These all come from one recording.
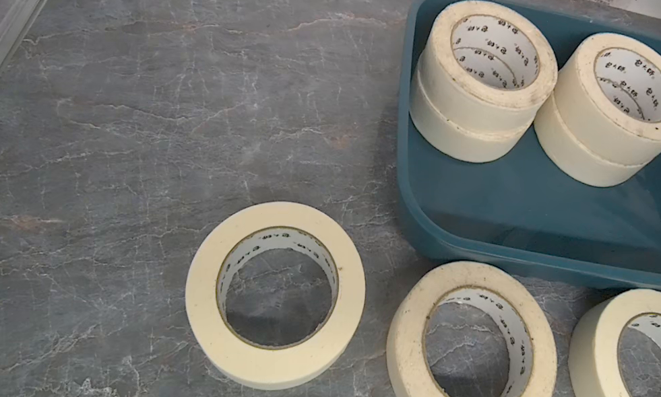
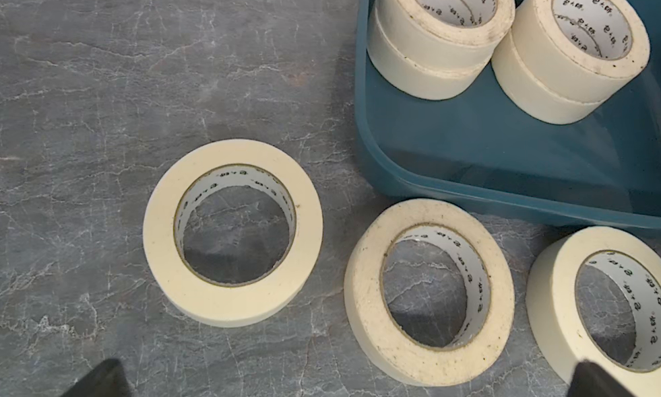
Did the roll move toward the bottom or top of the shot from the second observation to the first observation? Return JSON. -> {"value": "bottom"}
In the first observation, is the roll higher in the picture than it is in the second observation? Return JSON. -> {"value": "no"}
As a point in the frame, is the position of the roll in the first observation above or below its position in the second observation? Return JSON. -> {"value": "below"}
